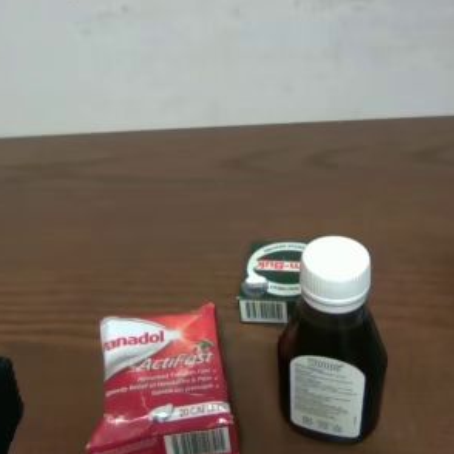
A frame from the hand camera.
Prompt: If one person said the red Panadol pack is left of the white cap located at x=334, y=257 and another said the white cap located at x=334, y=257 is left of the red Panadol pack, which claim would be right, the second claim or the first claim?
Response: the first claim

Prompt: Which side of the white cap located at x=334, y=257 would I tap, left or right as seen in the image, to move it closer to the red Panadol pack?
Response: right

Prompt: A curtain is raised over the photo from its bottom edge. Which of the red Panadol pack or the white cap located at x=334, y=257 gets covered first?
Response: the red Panadol pack

